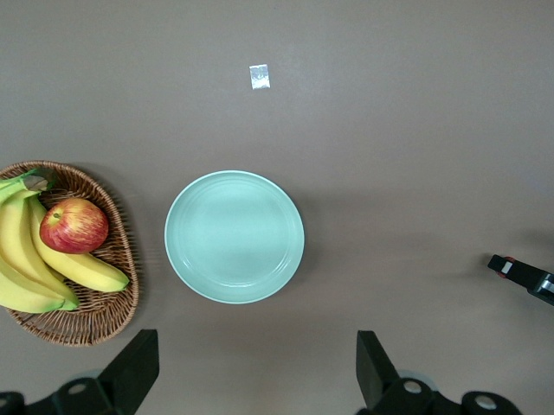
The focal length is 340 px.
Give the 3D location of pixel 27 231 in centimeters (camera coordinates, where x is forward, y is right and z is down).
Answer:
(43.4, -33.0, 2.6)

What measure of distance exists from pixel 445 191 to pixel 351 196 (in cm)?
13.6

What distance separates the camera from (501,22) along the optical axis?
0.43 meters

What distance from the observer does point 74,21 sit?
0.43 m

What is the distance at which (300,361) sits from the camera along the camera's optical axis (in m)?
0.55

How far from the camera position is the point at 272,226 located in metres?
0.49

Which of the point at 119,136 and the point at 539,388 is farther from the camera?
the point at 539,388

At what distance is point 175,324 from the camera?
533 millimetres

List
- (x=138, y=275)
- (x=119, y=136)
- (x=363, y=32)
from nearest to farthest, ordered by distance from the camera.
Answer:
(x=363, y=32), (x=119, y=136), (x=138, y=275)

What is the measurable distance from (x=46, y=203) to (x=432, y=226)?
0.56 meters

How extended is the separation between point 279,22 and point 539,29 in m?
0.34

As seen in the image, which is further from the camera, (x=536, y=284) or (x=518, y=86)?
(x=518, y=86)

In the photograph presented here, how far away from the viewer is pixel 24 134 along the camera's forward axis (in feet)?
1.52

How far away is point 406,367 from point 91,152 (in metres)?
0.59

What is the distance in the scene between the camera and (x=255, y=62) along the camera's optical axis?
1.458 ft

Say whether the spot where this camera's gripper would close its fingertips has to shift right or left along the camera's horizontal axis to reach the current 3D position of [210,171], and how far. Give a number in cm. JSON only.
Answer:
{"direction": "left", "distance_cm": 8.8}

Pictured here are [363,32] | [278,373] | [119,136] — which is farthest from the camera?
[278,373]

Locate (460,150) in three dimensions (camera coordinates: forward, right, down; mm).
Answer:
(471, 255, -85)

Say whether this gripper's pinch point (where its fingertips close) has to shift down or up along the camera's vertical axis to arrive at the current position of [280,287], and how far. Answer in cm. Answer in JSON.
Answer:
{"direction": "down", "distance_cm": 4.9}

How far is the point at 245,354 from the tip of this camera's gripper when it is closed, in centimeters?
42.0

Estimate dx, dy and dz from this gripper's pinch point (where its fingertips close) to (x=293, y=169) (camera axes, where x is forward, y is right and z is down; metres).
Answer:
(0.313, 0.030, -0.121)

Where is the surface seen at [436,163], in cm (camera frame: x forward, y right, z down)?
(47.5, 22.3, -6.8)

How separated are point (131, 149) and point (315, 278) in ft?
1.08

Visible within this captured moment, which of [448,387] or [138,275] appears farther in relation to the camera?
[448,387]

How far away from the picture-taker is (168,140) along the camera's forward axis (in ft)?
1.53

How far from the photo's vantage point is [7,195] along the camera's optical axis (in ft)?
1.30

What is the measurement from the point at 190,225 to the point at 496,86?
1.530 feet
